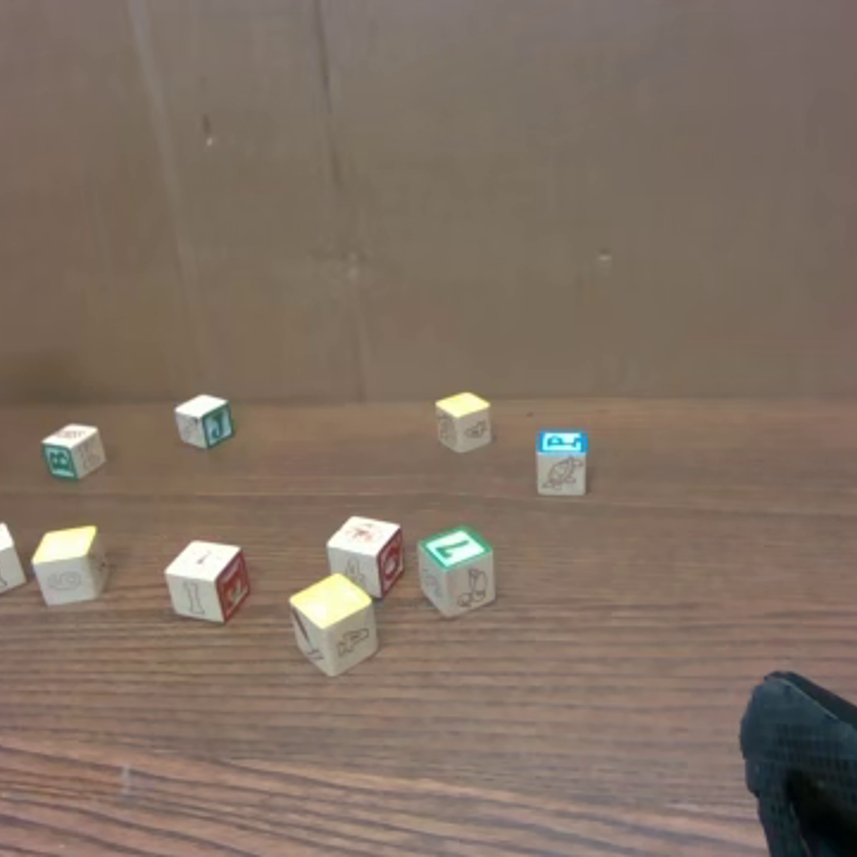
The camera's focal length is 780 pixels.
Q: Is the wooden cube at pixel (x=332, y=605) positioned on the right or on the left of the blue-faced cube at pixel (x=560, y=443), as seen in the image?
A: left
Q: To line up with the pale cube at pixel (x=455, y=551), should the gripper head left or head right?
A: right
